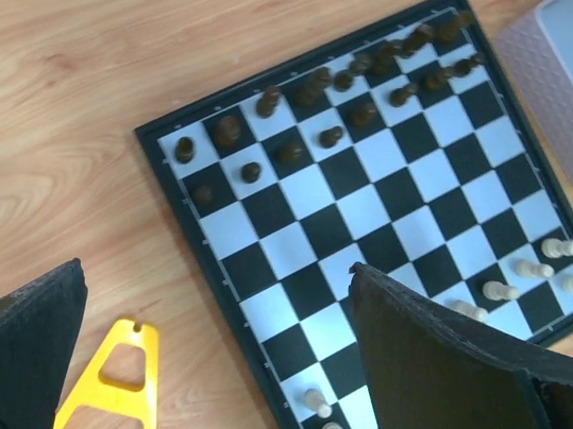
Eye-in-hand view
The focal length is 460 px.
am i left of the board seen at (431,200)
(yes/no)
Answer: Yes
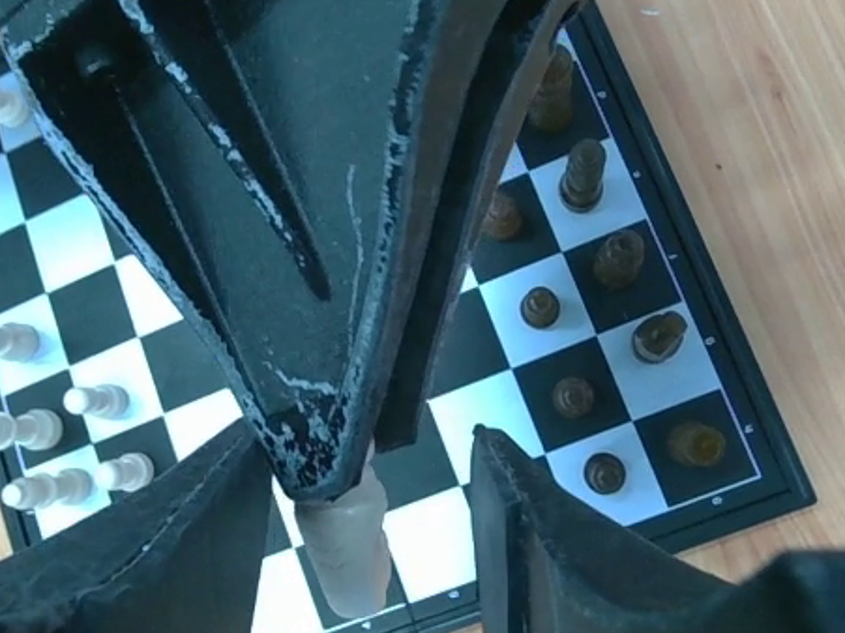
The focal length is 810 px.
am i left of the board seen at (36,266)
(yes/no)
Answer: No
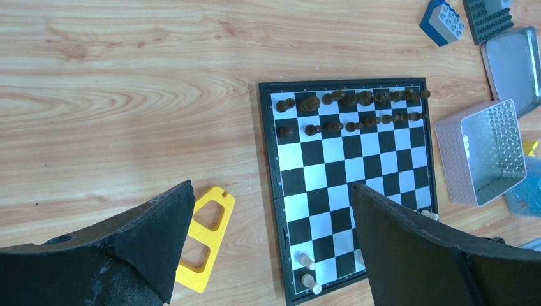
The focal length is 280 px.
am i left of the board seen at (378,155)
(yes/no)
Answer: Yes
